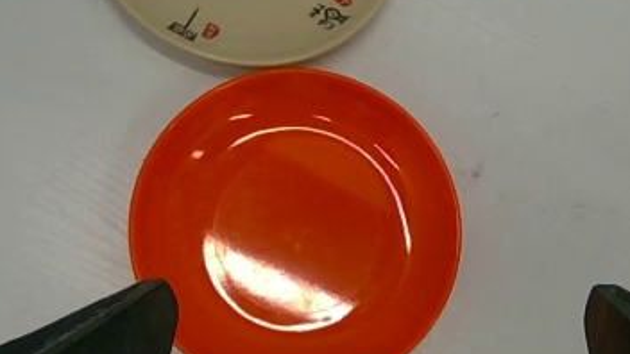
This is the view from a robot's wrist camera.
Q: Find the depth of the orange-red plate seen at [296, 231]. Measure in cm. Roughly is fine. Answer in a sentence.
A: The camera is separated from the orange-red plate seen at [296, 231] by 33 cm.
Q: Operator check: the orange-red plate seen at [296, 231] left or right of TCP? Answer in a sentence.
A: Relative to the end effector, the orange-red plate seen at [296, 231] falls on the left.
